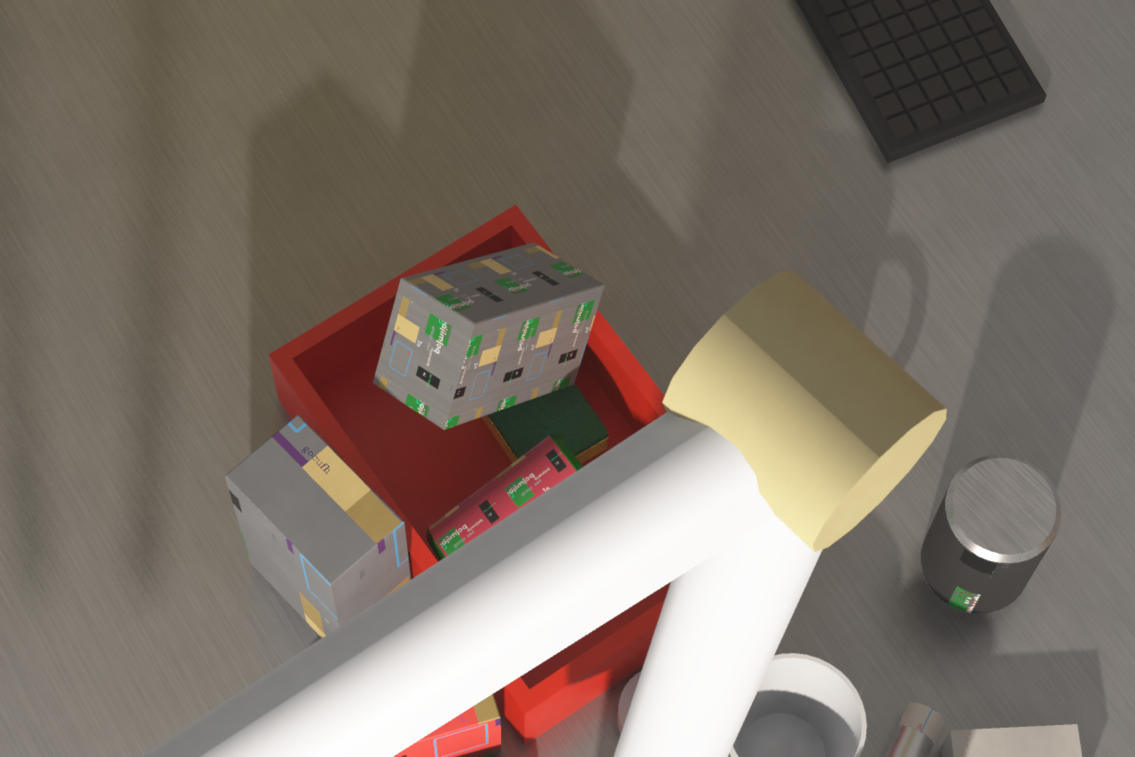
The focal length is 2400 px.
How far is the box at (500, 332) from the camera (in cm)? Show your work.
Real size ≈ 15.7 cm
Edge pixels: (377, 366), (598, 306)
Size in the image = sqrt((598 - 377)^2 + (366 - 306)^2) = 229 px
Distance = focal length * real size / size in the image = 2400 * 15.7 / 229 = 164.5 cm
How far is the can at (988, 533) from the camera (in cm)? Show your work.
Real size ≈ 7.2 cm
Edge pixels: (940, 504), (1038, 563)
Size in the image = sqrt((1038 - 940)^2 + (563 - 504)^2) = 114 px
Distance = focal length * real size / size in the image = 2400 * 7.2 / 114 = 151.6 cm
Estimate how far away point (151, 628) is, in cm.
159.6
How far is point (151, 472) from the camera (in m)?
1.642
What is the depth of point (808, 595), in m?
1.616
